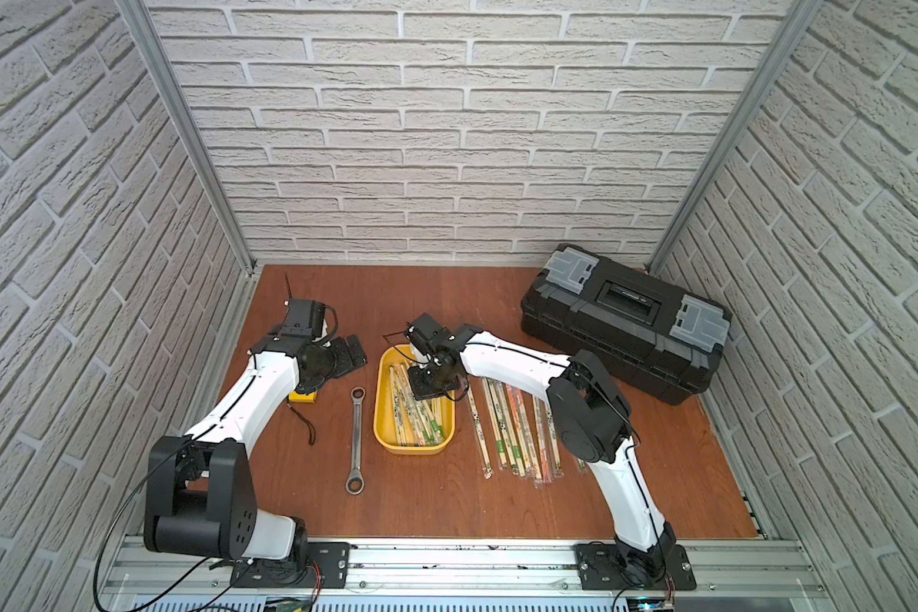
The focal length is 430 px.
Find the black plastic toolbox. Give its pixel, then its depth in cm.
(668, 341), 86.0 cm
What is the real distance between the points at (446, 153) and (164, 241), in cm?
64.2
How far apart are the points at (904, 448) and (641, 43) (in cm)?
78.8
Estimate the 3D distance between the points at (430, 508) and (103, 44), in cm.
99.6
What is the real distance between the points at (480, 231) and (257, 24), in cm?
68.3
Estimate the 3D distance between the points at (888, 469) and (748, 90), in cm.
72.3
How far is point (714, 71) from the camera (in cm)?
86.1
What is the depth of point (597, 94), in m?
0.904
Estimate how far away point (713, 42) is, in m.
0.821
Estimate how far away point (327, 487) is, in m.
0.847
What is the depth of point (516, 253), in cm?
124.7
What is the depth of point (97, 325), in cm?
69.9
